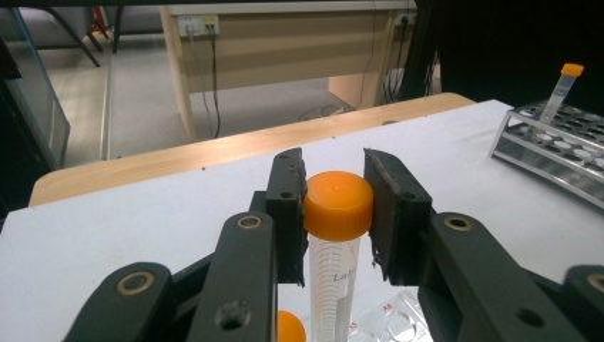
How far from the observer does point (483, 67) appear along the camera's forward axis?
126.6cm

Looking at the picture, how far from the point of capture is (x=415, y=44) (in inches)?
57.80

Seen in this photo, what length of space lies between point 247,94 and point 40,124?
1.385 m

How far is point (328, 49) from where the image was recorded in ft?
5.401

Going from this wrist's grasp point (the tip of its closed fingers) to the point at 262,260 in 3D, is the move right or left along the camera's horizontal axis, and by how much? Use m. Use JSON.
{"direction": "left", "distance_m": 0.017}

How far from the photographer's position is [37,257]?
277 millimetres

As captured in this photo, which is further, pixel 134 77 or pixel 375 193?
pixel 134 77

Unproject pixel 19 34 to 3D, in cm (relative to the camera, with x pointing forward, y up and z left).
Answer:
(130.1, 57.5, 119.3)

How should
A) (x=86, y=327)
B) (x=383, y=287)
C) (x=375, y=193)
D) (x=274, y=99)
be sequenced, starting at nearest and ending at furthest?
1. (x=86, y=327)
2. (x=375, y=193)
3. (x=383, y=287)
4. (x=274, y=99)

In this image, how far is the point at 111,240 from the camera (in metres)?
0.297

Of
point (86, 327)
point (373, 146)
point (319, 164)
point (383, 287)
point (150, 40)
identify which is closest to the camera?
point (86, 327)

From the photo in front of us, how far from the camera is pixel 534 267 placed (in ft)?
0.957

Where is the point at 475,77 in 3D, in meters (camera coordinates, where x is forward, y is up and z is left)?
(1.319, 0.400, -0.744)

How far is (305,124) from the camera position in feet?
1.829

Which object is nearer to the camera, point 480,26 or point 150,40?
point 480,26

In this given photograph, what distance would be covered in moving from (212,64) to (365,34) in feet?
2.758

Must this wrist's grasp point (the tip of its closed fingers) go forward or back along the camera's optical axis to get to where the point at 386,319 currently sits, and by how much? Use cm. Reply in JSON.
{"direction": "forward", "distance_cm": 6.3}

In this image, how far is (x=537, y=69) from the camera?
1063mm

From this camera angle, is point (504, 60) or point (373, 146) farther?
point (504, 60)

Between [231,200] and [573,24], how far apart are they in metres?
1.174

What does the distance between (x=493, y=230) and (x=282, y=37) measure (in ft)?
4.679

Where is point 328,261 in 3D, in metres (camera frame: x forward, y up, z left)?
(0.102, -0.030, -0.009)

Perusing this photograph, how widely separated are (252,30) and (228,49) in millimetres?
144

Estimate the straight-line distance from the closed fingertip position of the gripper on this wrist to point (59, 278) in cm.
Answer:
27.7

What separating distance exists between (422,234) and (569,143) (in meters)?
0.423

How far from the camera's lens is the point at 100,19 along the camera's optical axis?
10.958ft

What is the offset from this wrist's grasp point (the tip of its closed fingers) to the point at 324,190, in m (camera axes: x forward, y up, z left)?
(-0.013, -0.004, 0.003)
